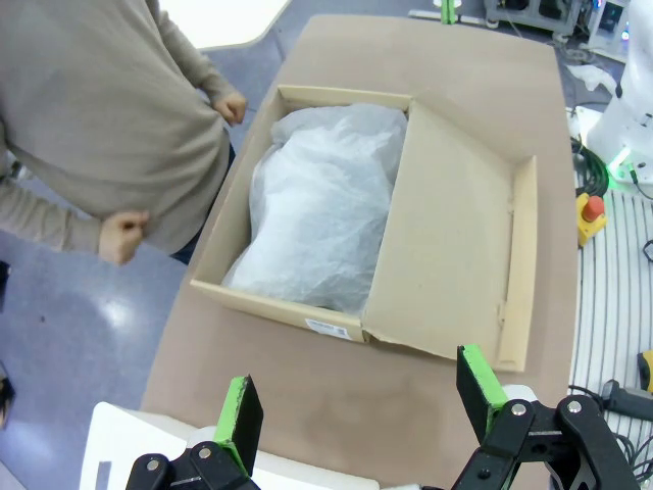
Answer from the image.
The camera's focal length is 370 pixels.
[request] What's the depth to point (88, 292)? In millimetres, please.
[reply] Depth: 1746 millimeters.
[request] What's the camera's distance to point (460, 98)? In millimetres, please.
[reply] It's 626 millimeters away.
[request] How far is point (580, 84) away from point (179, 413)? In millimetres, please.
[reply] About 2284 millimeters.
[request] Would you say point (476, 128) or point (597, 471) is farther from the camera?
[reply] Point (476, 128) is more distant.
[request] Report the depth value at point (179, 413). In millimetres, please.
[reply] Roughly 484 millimeters from the viewpoint.
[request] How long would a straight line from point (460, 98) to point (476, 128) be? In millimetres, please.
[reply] The distance is about 155 millimeters.
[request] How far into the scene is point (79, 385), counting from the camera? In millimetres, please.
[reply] It's about 1561 millimeters away.
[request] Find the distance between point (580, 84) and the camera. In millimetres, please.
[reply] Estimated at 1577 millimeters.
